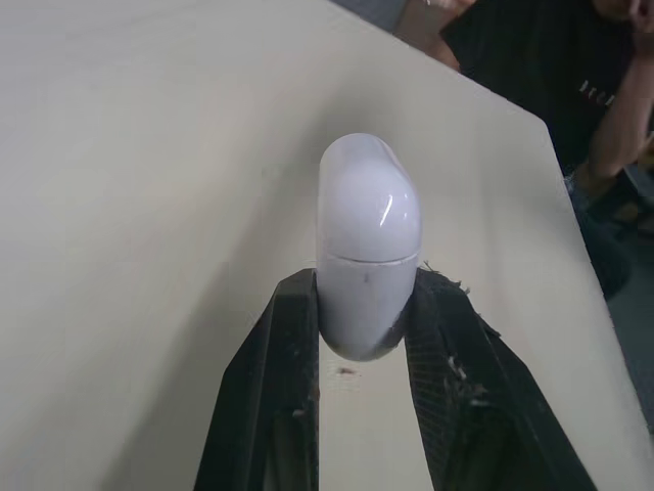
Quick one: depth of pixel column 404, row 333?
(a) 85 mm (b) 161 mm (c) 45 mm
(a) 85 mm
What is the depth value of pixel column 337, row 230?
(a) 71 mm (b) 30 mm (c) 46 mm
(a) 71 mm
Figure out whether pixel column 481, row 360 or pixel column 605, row 392 is nearer the camera.
(a) pixel column 605, row 392 (b) pixel column 481, row 360
(b) pixel column 481, row 360
Would you say pixel column 465, row 446 sits under 96 mm away from the camera?
(a) Yes (b) No
(a) Yes
Can you measure pixel column 465, row 446 to pixel column 325, row 210?
(a) 190 mm (b) 93 mm (c) 22 mm (d) 45 mm
(d) 45 mm
